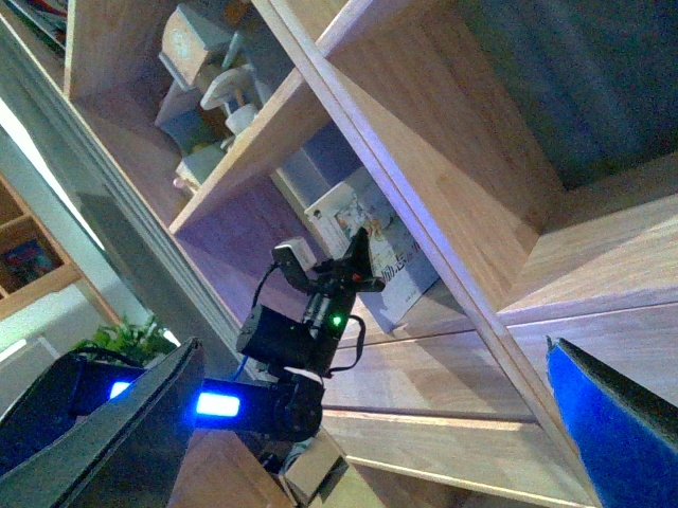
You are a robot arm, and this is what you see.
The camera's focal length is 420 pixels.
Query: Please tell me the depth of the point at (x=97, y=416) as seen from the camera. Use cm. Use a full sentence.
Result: The point at (x=97, y=416) lies at roughly 7.3 cm from the camera.
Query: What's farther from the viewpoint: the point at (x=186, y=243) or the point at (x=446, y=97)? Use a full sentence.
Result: Of the point at (x=186, y=243) and the point at (x=446, y=97), the more remote from the camera is the point at (x=186, y=243).
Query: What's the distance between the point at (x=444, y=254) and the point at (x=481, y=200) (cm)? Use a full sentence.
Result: The real-world distance between the point at (x=444, y=254) and the point at (x=481, y=200) is approximately 9.8 cm.
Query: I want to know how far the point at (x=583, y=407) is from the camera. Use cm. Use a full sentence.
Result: The range from the camera to the point at (x=583, y=407) is 8.8 cm.
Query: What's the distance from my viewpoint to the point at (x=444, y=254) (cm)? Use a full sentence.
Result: From where the picture was taken, the point at (x=444, y=254) is about 45.6 cm away.
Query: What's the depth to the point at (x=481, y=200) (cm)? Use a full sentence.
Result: The range from the camera to the point at (x=481, y=200) is 50.3 cm.
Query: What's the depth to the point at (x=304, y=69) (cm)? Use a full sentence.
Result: The photo places the point at (x=304, y=69) at a depth of 42.1 cm.
